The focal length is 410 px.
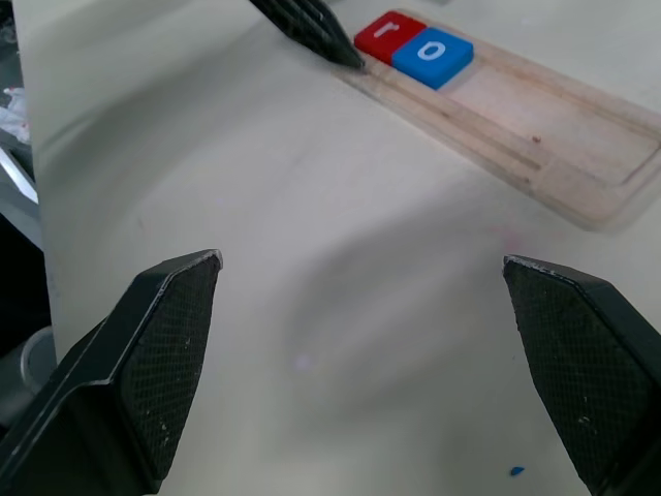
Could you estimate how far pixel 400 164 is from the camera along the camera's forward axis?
7.45 inches

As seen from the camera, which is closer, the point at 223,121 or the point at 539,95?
the point at 539,95

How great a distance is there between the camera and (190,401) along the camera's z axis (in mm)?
80

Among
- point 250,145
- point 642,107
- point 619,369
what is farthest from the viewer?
point 250,145

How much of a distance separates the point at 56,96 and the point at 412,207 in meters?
0.305

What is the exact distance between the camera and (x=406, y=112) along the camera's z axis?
0.675 feet

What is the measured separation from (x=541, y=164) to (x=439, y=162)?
0.138 feet

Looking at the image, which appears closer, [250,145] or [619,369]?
[619,369]

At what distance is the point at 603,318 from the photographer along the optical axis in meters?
0.066

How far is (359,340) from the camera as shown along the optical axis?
151 millimetres

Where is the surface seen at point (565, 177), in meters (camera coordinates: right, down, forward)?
(0.098, -0.029, 0.164)

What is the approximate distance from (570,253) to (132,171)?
23.0 centimetres

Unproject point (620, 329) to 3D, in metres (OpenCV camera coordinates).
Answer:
(0.046, 0.013, 0.063)

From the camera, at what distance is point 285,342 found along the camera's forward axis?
0.160 meters

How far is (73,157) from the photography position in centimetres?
26.8

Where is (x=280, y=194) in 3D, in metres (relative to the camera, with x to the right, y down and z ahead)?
(-0.022, -0.026, 0.200)

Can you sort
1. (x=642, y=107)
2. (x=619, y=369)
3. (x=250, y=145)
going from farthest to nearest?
(x=250, y=145)
(x=642, y=107)
(x=619, y=369)

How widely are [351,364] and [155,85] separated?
24.1 cm

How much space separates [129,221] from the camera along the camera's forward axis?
8.72 inches

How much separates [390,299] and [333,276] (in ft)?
0.087

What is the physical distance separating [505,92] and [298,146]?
0.105m

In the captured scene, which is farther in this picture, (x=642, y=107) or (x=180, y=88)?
(x=180, y=88)

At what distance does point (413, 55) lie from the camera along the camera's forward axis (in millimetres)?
217
